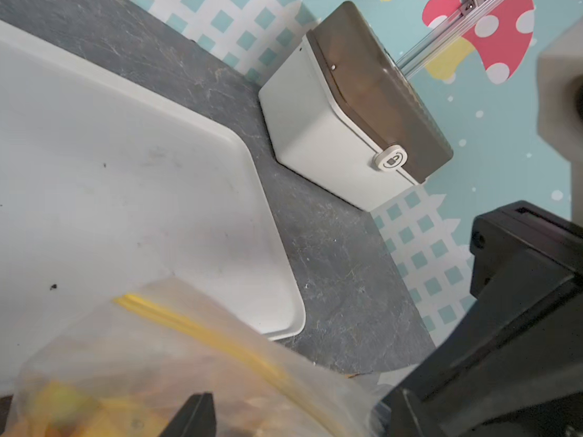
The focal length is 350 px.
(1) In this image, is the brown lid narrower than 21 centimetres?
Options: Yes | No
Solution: Yes
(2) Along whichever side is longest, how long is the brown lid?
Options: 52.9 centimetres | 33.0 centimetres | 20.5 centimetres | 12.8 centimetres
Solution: 33.0 centimetres
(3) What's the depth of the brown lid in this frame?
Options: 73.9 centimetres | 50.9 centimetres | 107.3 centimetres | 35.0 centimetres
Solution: 50.9 centimetres
